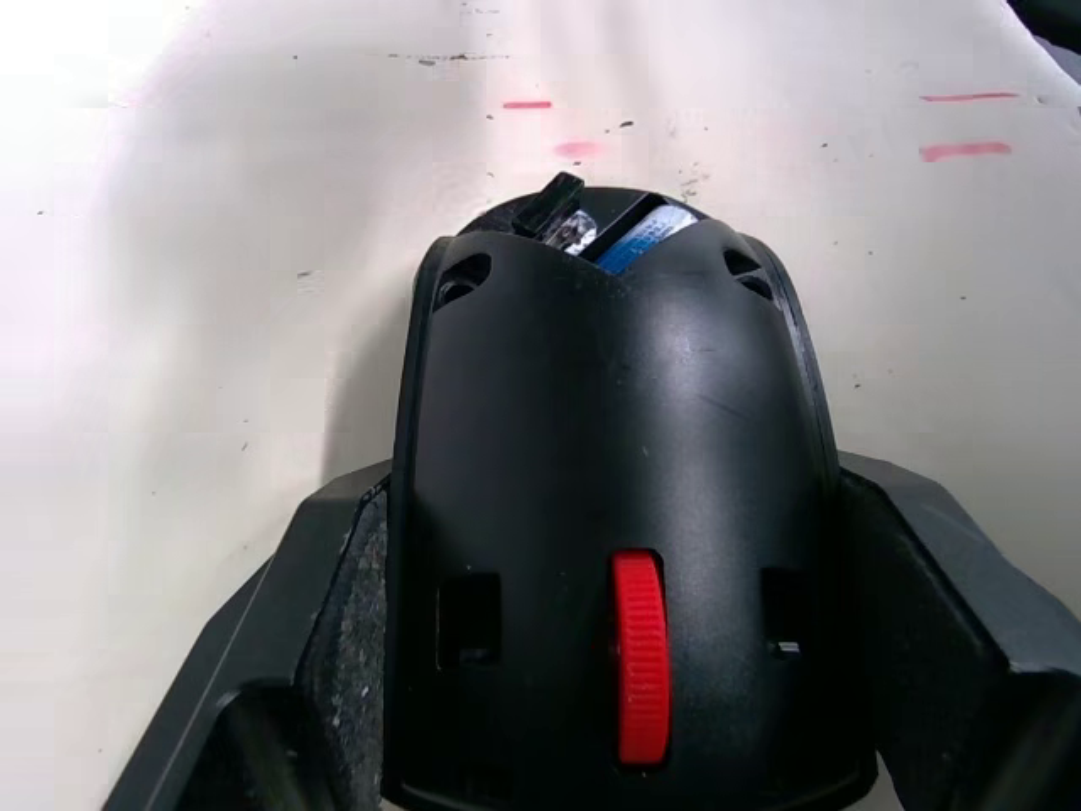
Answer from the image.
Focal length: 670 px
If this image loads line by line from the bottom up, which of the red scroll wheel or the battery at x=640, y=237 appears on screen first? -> The red scroll wheel.
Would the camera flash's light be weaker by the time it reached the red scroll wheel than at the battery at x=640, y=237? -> No.
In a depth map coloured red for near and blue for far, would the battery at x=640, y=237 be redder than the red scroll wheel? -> No.
